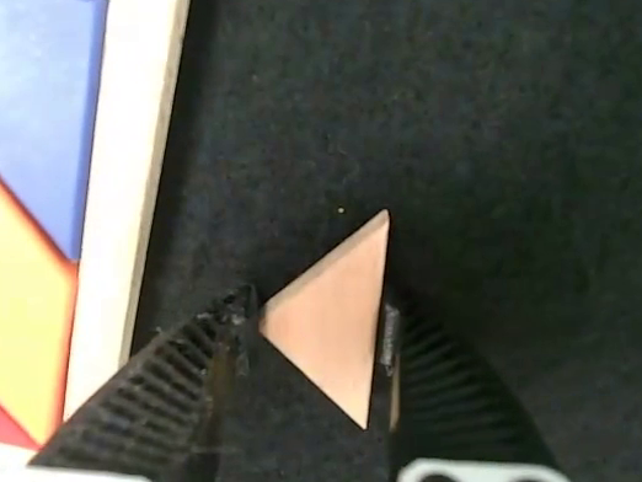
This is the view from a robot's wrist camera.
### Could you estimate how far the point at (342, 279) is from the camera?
12.7 centimetres

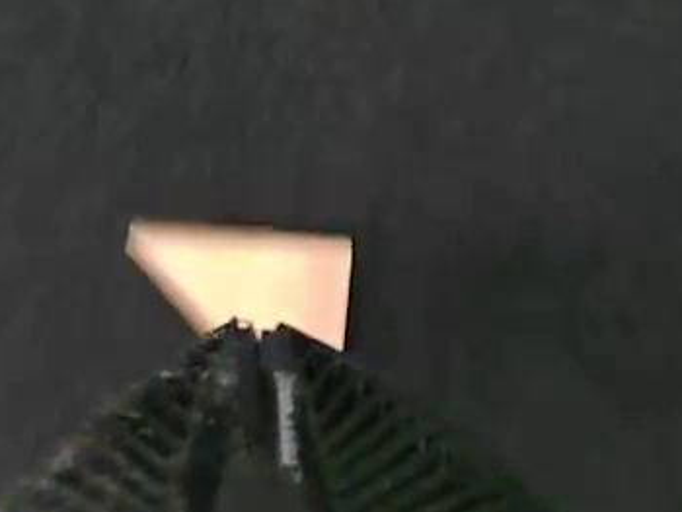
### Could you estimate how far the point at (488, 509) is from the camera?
9.5 centimetres

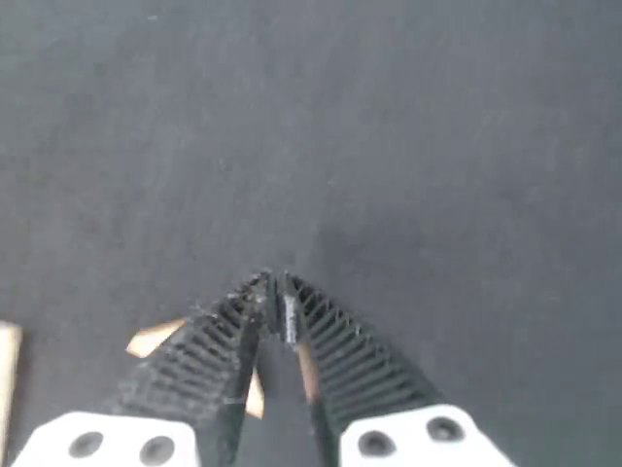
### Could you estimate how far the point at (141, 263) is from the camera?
14.7 centimetres

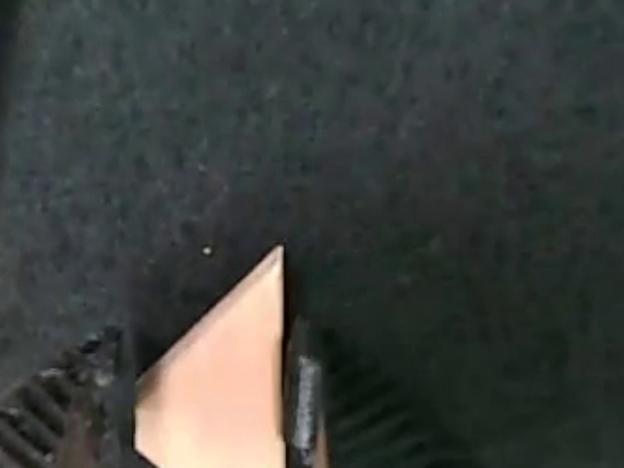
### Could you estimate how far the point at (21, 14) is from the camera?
11.1 centimetres

